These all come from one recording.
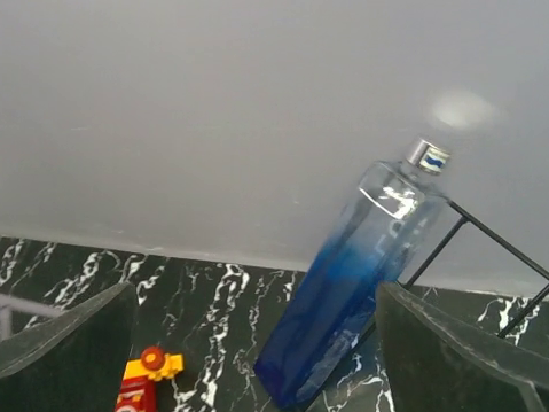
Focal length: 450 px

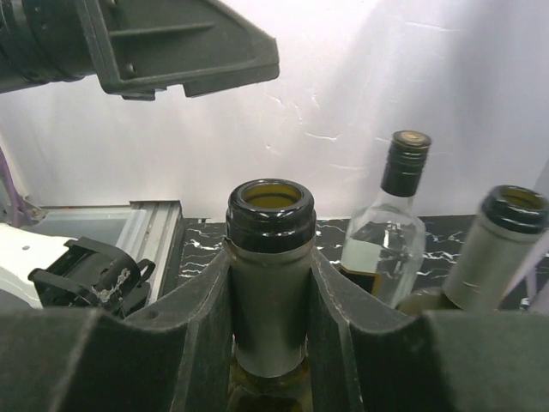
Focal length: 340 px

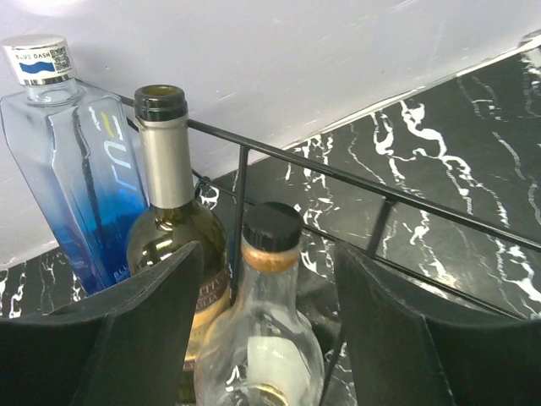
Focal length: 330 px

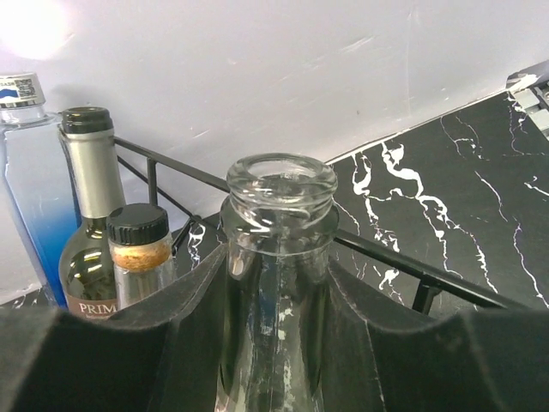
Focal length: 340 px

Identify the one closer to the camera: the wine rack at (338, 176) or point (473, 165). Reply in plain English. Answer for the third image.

The closer one is the wine rack at (338, 176).

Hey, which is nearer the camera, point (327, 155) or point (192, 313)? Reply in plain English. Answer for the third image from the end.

Point (192, 313), by the look of it.

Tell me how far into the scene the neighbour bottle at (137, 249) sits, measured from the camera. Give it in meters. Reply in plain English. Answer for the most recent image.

0.160 m.

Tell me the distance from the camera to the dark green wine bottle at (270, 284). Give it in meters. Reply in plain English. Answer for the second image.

It's roughly 0.111 m from the lens.

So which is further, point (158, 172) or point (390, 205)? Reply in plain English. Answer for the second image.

The more distant is point (158, 172).

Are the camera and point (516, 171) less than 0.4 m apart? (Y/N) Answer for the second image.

N

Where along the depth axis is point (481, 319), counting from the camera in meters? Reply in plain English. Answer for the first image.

0.529 m from the camera.

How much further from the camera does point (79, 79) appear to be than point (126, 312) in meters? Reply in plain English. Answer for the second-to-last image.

That's about 0.187 m.

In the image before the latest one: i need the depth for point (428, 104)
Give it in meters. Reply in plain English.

The camera is 0.357 m from point (428, 104).

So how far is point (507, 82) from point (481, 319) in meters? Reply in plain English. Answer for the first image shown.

They're about 0.300 m apart.

